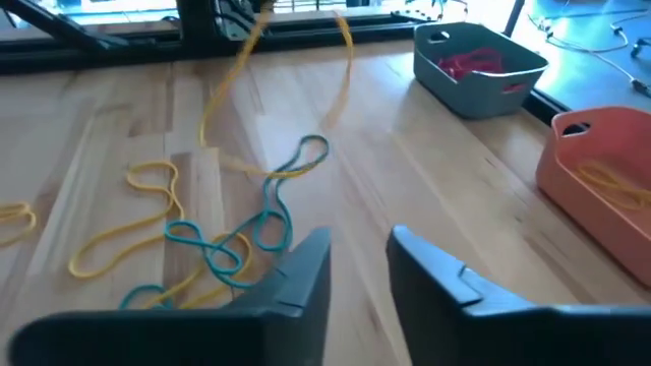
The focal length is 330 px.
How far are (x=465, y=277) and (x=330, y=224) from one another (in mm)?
195

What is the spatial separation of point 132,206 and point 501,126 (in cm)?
37.8

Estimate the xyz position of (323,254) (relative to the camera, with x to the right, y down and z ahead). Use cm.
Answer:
(-0.2, 1.8, 8.1)

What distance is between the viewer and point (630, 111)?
287 millimetres

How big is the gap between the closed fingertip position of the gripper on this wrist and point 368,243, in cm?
14.3

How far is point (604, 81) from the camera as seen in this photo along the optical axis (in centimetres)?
237.7

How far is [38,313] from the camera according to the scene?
20.1 cm

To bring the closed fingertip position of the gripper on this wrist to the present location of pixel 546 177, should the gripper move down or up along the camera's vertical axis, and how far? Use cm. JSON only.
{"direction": "up", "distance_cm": 2.3}

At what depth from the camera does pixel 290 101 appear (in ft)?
1.30

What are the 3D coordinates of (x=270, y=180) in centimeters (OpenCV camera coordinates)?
(-5.5, -0.2, 29.5)

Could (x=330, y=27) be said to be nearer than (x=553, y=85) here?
Yes

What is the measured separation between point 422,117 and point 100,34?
44.8 cm

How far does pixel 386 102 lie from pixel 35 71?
460mm

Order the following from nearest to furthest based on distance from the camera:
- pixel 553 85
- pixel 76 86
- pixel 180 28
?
pixel 76 86 → pixel 180 28 → pixel 553 85

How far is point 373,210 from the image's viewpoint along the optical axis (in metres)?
0.27

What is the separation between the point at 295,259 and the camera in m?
0.08

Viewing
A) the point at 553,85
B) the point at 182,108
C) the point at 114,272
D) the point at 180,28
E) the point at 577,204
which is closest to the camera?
the point at 114,272

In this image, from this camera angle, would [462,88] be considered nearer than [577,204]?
No

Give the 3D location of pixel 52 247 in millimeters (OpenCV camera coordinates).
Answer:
(-203, 47, 236)

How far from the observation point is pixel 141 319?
0.03 meters

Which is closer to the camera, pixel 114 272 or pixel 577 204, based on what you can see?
pixel 114 272

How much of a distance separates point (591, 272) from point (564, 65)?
302.7 centimetres

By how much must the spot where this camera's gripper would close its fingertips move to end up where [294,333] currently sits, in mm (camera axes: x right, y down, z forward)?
(-16, 3, -63)

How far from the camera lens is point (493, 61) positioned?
41.1 cm

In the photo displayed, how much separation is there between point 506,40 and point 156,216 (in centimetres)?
43.2

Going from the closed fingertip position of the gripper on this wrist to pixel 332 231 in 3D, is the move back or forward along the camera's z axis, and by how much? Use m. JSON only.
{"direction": "forward", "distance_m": 0.147}

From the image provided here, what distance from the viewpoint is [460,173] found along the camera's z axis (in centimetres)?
31.1
